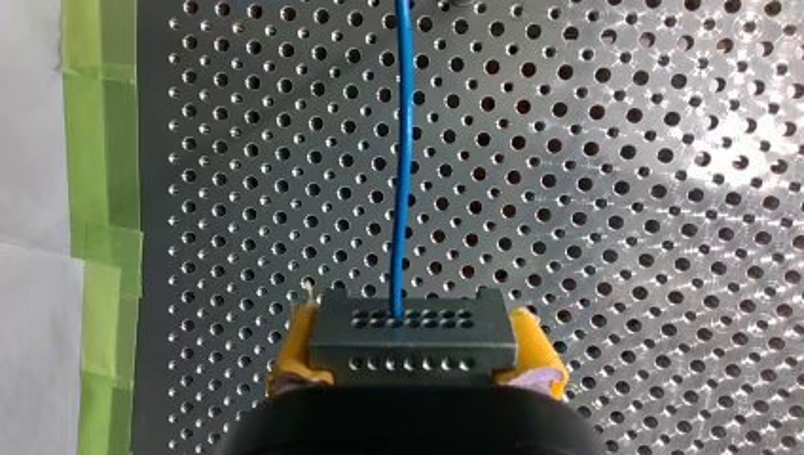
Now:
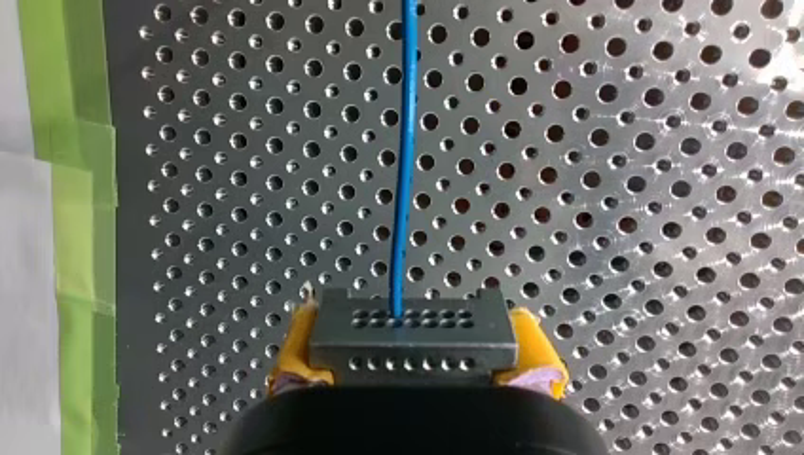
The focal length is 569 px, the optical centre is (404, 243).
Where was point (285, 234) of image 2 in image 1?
[285, 321]
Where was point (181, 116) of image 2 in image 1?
[200, 224]
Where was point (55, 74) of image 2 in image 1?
[94, 188]
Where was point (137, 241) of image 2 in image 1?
[156, 326]
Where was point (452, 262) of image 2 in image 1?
hidden
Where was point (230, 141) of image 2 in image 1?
[241, 245]
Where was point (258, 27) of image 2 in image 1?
[268, 157]
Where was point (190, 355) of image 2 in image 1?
[198, 424]
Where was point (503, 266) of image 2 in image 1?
hidden
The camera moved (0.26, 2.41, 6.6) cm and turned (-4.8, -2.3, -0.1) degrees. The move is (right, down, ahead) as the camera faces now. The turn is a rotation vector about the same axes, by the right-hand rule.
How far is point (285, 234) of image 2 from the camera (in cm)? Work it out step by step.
Same point in image 1: (285, 321)
Lens distortion: small
Without the rotation = (285, 321) rotated by (4.8, 2.3, 0.1) degrees = (309, 272)
Shift in y = 272 - 234 = 38 px
Pixels from centre = 272 - 243 = 29 px
Depth = (focal length · move down - pixels from centre · move ahead) / shift = (569 · 2.41 - 29 · 6.6) / 38 = (1371.29 - 191.4) / 38 = 1179.89 / 38 = 31.0 cm
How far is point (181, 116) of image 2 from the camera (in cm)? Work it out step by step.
Same point in image 1: (200, 224)
Lens distortion: small
Without the rotation = (200, 224) rotated by (4.8, 2.3, 0.1) degrees = (224, 176)
Shift in y = 176 - 116 = 60 px
Pixels from centre = 176 - 243 = -67 px
Depth = (focal length · move down - pixels from centre · move ahead) / shift = (569 · 2.41 - (-67) · 6.6) / 60 = (1371.29 - (-442.2)) / 60 = 1813.49 / 60 = 30.2 cm
